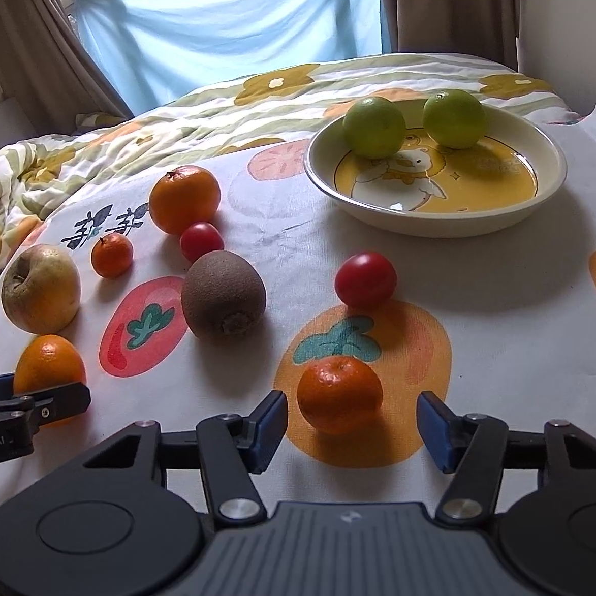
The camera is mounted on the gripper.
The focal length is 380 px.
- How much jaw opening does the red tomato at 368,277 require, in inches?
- 1.3 inches
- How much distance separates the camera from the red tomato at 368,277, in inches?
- 7.9 inches
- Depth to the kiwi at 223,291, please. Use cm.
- 19.4 centimetres
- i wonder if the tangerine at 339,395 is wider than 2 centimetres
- yep
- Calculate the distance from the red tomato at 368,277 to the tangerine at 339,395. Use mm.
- 72 millimetres
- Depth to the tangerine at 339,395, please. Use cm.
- 15.1 centimetres
